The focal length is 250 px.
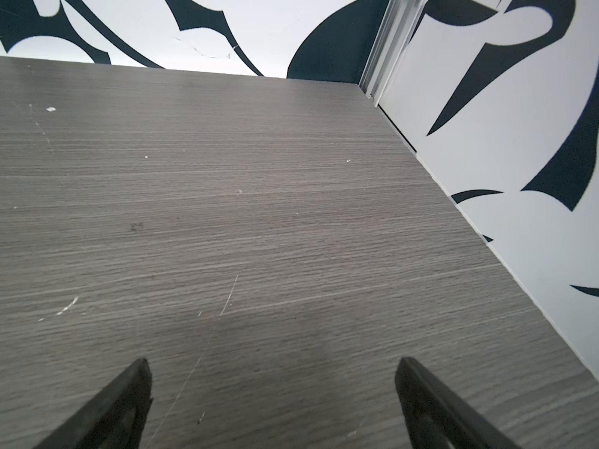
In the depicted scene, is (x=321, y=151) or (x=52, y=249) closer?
(x=52, y=249)

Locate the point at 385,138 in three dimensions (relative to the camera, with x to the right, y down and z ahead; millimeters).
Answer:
(108, -104, 339)

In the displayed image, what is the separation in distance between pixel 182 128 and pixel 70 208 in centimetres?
13.0

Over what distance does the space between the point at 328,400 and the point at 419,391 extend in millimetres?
74

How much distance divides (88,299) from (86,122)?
0.615 ft

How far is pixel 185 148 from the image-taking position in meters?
0.242

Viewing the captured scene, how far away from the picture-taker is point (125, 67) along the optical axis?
31.2cm

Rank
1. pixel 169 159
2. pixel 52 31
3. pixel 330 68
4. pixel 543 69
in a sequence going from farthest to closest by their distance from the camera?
pixel 330 68
pixel 52 31
pixel 543 69
pixel 169 159

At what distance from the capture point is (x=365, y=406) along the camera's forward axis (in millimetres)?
144

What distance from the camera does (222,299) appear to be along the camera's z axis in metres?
0.160

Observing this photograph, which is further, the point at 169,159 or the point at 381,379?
the point at 169,159

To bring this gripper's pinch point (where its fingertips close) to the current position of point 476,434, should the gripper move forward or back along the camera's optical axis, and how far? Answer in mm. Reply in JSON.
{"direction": "back", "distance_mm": 29}

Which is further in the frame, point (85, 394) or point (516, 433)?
point (516, 433)

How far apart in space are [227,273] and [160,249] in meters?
0.051

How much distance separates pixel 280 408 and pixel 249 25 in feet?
1.429

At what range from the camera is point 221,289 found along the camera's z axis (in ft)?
0.537

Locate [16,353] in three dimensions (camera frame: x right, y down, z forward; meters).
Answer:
(-0.147, 0.063, 0.115)

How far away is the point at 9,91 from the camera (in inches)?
9.23

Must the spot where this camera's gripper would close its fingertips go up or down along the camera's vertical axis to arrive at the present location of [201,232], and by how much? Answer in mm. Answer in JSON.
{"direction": "up", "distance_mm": 46}

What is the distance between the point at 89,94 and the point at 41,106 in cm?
4.6

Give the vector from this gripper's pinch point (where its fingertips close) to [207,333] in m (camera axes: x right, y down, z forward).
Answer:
(-0.045, 0.010, 0.052)

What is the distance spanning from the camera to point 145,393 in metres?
0.084

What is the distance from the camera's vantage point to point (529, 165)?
282mm

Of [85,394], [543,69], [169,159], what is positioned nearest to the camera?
[85,394]

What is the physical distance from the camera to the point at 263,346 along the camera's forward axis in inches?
5.86

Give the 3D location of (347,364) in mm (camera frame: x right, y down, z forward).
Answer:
(28, 80, 155)

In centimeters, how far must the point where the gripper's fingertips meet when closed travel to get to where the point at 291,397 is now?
5.7
